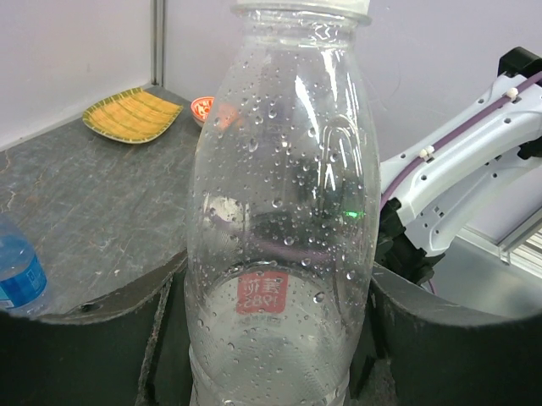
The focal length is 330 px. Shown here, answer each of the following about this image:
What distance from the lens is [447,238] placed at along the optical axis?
0.481m

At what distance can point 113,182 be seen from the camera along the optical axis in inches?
25.12

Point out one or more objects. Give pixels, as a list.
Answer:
- clear bottle (279, 211)

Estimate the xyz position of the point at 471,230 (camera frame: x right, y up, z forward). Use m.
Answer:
(0.477, -0.065, 0.804)

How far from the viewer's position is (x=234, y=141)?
0.076m

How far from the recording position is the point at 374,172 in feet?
0.280

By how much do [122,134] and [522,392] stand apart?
79.5cm

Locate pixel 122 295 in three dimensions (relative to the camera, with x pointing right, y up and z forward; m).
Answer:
(-0.039, -0.024, 0.085)

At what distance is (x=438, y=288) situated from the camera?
2.166 ft

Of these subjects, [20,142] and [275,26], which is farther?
[20,142]

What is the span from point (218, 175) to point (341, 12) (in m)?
0.044

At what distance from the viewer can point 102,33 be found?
2.410ft

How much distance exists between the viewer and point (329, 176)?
75 millimetres

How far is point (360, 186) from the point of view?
8.0 cm

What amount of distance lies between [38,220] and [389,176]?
0.548m

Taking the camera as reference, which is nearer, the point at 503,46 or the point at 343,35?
the point at 343,35

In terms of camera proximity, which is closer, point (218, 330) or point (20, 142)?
point (218, 330)

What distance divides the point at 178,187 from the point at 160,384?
0.620 meters
